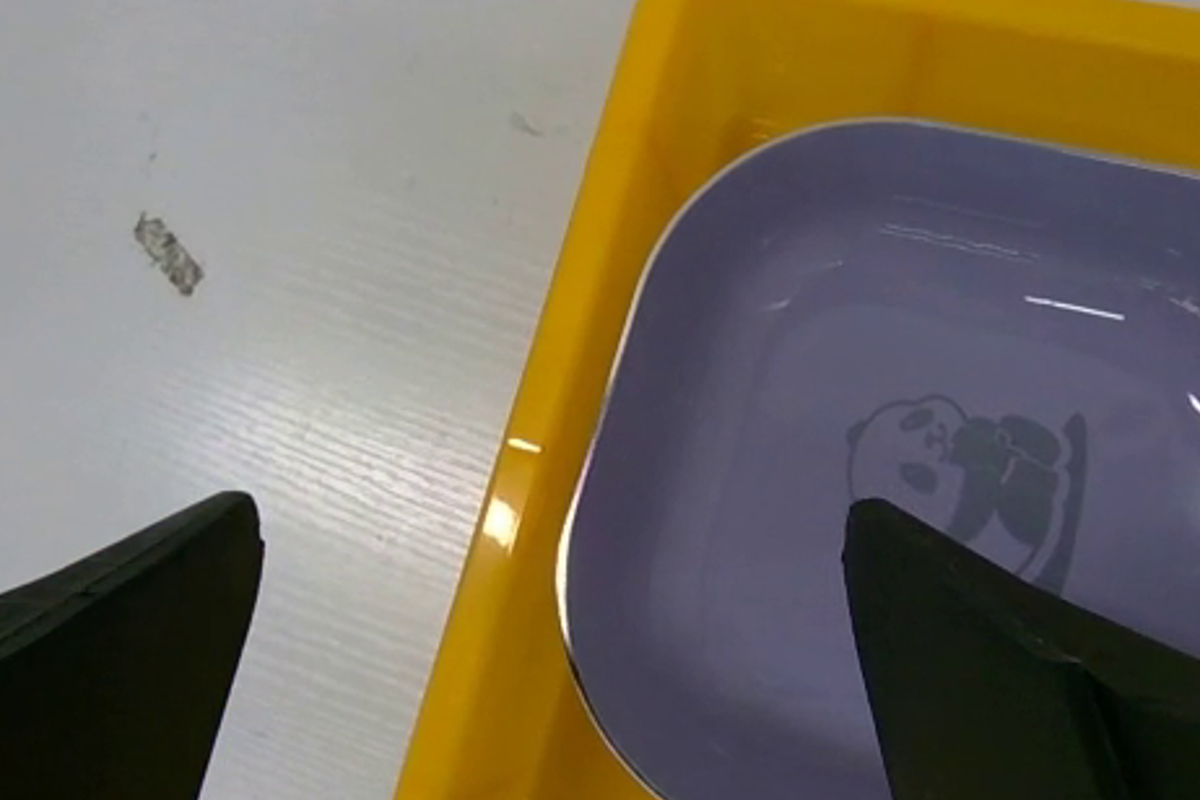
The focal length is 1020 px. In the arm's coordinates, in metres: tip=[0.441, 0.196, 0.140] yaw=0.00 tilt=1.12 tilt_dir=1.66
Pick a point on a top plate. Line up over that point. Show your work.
Top plate: pixel (1110, 370)
Spot straight below the gripper: (623, 556)
Error right in the image ≈ 0.104 m
Error up in the image ≈ 0.039 m
Image right, in the arm's axes = (cos(yaw), sin(yaw)) = (cos(0.00), sin(0.00)) = (1.000, 0.000)
Image up, in the arm's axes = (-sin(yaw), cos(yaw)) = (0.000, 1.000)
Move = error right × image right + error up × image up = 0.104 × (1.000, 0.000) + 0.039 × (0.000, 1.000) = (0.104, 0.039) m
Goal = tip + move = (0.441, 0.196) + (0.104, 0.039) = (0.545, 0.235) m
Length of the move = √(0.104² + 0.039²) = 0.111 m
Already lined up (within 0.02 m)? 0.111 ≥ 0.02, so no
